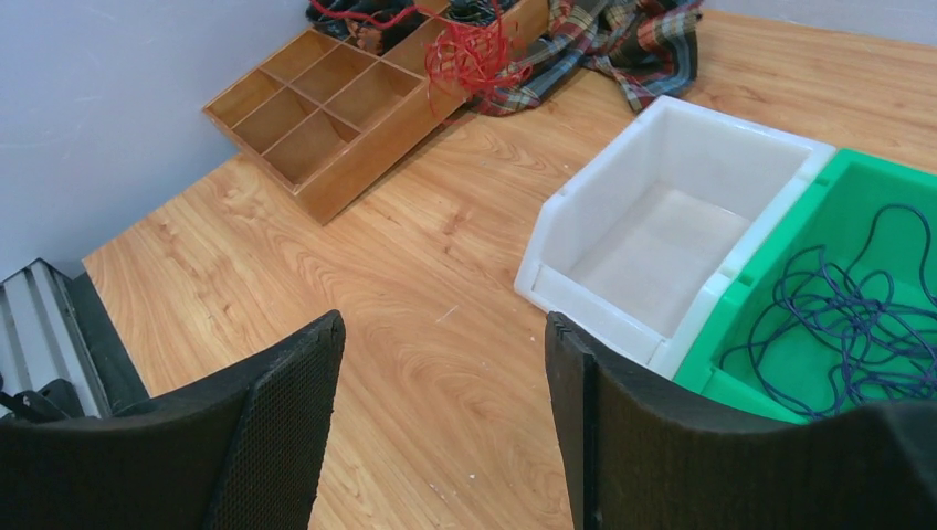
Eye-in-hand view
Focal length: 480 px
Question: To centre the wooden compartment tray seen at (326, 115), which direction would be counterproductive to pan, right or left?
Answer: Right

Question: Drag the wooden compartment tray seen at (326, 115) horizontally toward the nearest side edge of the frame. Which of its sides is at the back, right or left?
Answer: Right

